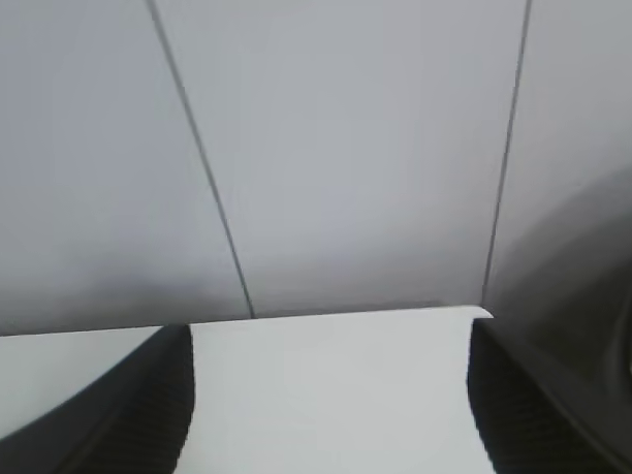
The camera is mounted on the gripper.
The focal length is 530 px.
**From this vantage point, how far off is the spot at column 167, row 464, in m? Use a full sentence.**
The distance from the camera to the spot at column 167, row 464 is 0.107 meters.

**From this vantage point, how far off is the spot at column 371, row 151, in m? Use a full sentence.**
The distance from the camera to the spot at column 371, row 151 is 0.585 meters.

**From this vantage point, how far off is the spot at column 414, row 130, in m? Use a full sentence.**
The distance from the camera to the spot at column 414, row 130 is 0.570 meters.

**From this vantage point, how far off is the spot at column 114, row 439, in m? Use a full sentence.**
The distance from the camera to the spot at column 114, row 439 is 0.081 meters.

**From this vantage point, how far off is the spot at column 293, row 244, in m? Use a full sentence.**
The distance from the camera to the spot at column 293, row 244 is 0.668 meters.

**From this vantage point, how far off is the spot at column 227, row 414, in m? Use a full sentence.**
The distance from the camera to the spot at column 227, row 414 is 0.606 meters.

